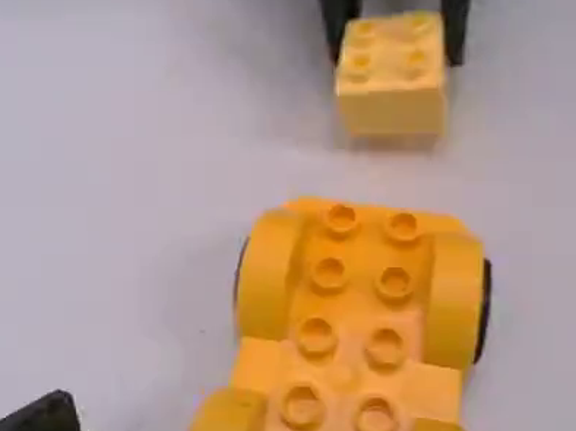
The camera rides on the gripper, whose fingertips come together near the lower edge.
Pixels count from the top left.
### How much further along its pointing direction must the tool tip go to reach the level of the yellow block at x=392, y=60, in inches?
Around 4.0 inches to go.

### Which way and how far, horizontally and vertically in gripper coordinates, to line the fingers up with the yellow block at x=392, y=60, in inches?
Go 0.4 inches right and 1.5 inches up.

